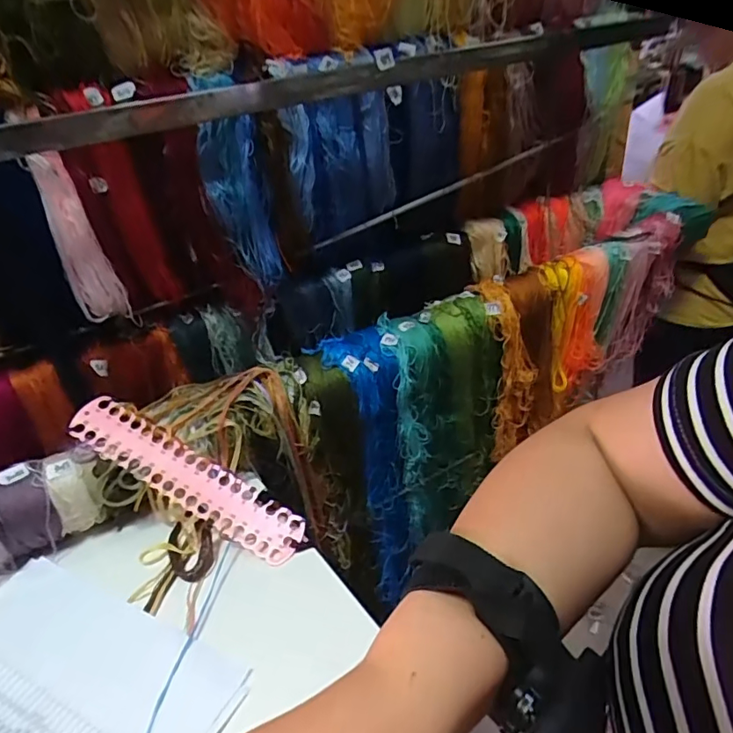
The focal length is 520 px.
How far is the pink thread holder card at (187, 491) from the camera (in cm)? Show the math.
Edge pixels: (80, 409), (295, 552)
Actual size ≈ 29.0 cm
Size in pixels = sqrt((295 - 80)^2 + (552 - 409)^2) = 258 px
Distance from the camera = focal length * actual size / size in pixels = 520 * 29.0 / 258 = 58.4 cm
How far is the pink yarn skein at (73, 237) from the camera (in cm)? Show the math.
Edge pixels: (31, 154), (112, 317)
Actual size ≈ 22.1 cm
Size in pixels = sqrt((112 - 31)^2 + (317 - 154)^2) = 182 px
Distance from the camera = focal length * actual size / size in pixels = 520 * 22.1 / 182 = 63.1 cm
